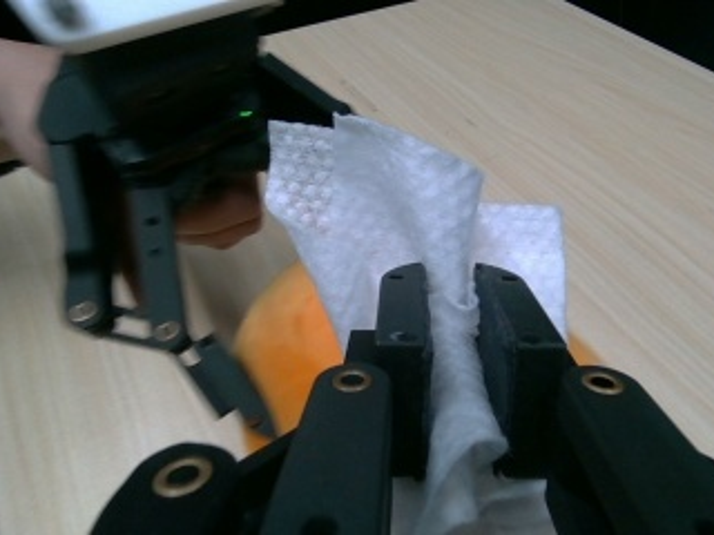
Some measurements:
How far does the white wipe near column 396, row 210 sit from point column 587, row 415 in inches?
~3.0 inches

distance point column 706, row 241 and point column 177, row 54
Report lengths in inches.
~12.4 inches

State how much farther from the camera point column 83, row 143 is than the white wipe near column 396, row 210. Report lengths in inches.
~1.0 inches

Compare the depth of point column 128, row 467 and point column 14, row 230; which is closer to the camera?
point column 128, row 467

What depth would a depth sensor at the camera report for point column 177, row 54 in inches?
~4.8 inches

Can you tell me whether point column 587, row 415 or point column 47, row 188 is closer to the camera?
point column 587, row 415

